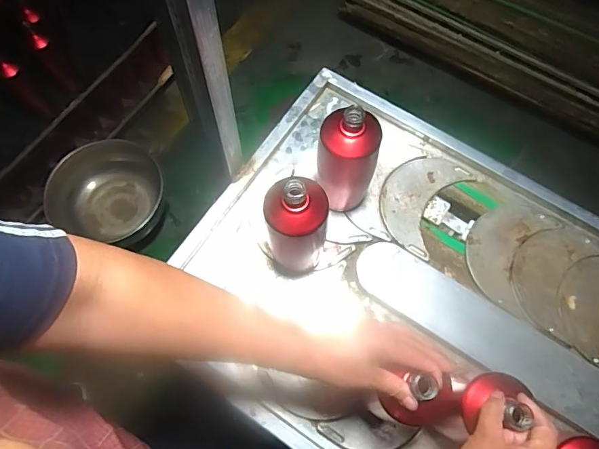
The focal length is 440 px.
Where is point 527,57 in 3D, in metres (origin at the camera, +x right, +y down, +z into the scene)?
(0.725, -0.532, 1.414)

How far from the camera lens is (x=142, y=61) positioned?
1.39 meters

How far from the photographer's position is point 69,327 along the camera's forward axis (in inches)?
13.06

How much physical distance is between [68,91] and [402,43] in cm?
112.2

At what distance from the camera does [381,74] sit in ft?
5.62

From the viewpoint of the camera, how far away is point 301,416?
601mm

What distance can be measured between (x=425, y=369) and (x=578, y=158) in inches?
56.88

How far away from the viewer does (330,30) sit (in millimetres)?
1811

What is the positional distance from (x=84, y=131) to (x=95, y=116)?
60 mm

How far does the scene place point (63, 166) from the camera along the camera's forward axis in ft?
4.35

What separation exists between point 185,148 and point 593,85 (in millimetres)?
1302

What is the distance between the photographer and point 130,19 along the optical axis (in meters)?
1.25

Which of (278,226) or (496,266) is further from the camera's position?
(496,266)

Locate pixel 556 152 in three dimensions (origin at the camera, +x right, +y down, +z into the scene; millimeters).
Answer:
(900, -250, 1556)

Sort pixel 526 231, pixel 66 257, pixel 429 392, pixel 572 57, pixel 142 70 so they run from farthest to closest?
pixel 142 70 → pixel 572 57 → pixel 526 231 → pixel 429 392 → pixel 66 257

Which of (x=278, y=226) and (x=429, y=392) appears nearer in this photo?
(x=429, y=392)

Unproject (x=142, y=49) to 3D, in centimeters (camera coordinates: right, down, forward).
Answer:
(-47.2, -52.3, 132.4)

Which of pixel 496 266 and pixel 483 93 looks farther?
pixel 483 93

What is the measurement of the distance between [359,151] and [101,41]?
102.7cm

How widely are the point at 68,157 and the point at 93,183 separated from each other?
0.357 ft

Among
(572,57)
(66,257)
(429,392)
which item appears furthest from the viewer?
(572,57)

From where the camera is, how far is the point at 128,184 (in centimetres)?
137.3

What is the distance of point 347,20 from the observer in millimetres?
1730
